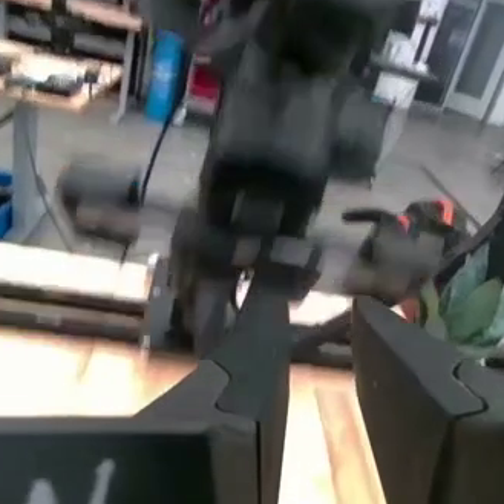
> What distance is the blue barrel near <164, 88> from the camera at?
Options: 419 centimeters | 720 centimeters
419 centimeters
